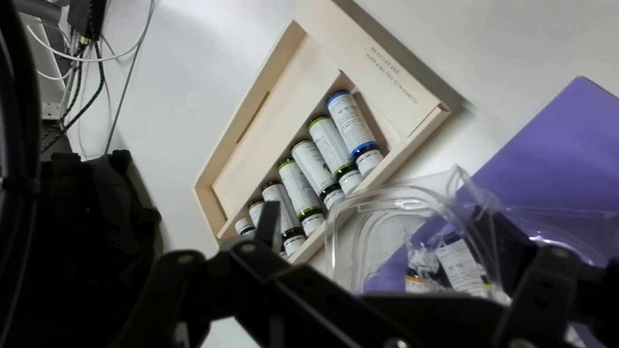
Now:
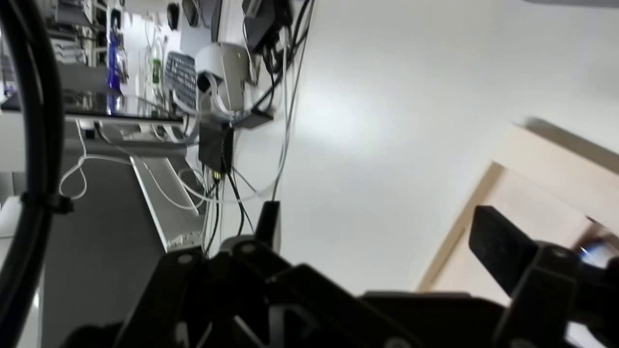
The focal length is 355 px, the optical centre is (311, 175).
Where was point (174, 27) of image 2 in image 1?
out of view
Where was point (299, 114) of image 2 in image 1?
out of view
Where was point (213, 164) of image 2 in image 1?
[80, 23]
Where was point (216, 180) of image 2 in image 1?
[83, 45]
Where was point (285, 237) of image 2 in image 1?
[135, 106]
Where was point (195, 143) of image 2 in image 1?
[69, 1]
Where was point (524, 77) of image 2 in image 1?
out of view
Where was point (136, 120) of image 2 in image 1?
out of view
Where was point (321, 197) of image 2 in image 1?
[172, 64]
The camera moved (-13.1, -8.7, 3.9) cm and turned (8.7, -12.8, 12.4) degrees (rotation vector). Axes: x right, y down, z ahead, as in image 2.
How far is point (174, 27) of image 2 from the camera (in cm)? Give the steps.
Match in image 1: out of view, so can't triangulate
Estimated depth ≈ 127.0 cm
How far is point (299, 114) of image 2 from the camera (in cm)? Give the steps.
Match in image 1: out of view, so can't triangulate
Estimated depth ≈ 63.5 cm
